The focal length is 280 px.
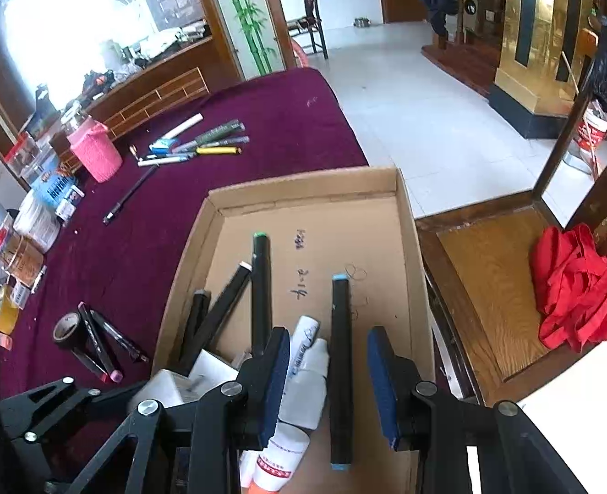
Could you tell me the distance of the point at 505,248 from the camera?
1.615 ft

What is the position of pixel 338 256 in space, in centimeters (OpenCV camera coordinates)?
(3.1, 0.8, 24.7)

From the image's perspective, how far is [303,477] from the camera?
0.490ft

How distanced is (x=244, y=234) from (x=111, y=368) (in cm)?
21.3

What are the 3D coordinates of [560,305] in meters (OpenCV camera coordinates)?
(0.466, 0.099, 0.345)

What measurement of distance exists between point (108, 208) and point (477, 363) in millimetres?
719

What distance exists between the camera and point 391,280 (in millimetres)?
220

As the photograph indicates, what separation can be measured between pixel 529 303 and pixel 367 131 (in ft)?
4.768

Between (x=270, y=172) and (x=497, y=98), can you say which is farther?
(x=497, y=98)

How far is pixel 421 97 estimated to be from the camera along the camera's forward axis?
1778 mm

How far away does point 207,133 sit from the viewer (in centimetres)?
43.7

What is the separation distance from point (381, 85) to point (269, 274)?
230.9 centimetres

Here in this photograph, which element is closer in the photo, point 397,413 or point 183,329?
point 397,413

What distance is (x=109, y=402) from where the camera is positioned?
5.02 inches

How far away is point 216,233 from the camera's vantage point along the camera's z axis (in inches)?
11.99

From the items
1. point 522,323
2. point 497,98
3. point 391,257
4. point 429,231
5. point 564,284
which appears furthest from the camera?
point 497,98

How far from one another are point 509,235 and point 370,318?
1.674 ft

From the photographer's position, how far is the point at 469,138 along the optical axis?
142.0 cm

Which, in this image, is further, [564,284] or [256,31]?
[256,31]

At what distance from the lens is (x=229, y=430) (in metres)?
0.061

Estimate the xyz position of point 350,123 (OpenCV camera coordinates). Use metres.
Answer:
(0.295, -0.811, 1.696)

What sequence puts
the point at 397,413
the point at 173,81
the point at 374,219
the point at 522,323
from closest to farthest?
the point at 397,413 → the point at 374,219 → the point at 522,323 → the point at 173,81

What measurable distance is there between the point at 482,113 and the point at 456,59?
978mm
